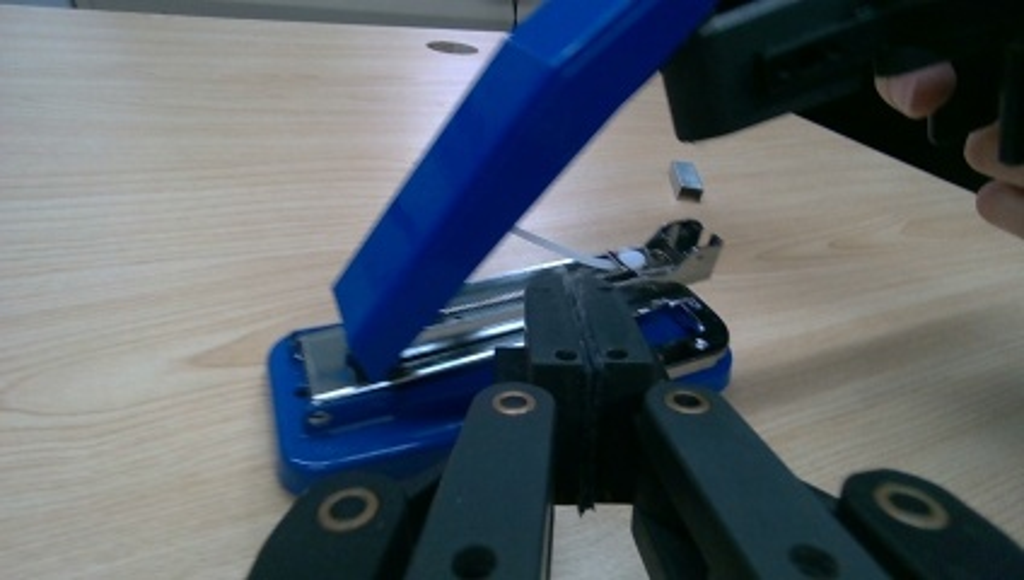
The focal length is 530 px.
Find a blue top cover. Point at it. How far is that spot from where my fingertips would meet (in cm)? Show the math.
Where the fingertips would meet: at (557, 325), depth ≈ 11.4 cm
Blue top cover: at (580, 54), depth ≈ 9.7 cm
Ahead = object depth - fingertip depth = 9.7 - 11.4 = -1.7 cm
Right of the fingertips ≈ 0.3 cm
Down from the fingertips ≈ -5.1 cm
Total distance = √(ahead² + right² + down²) = √((-1.7)² + 0.3² + (-5.1)²) = 5.4 cm
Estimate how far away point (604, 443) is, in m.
0.074
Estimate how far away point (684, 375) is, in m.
0.152
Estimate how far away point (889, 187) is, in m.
0.333
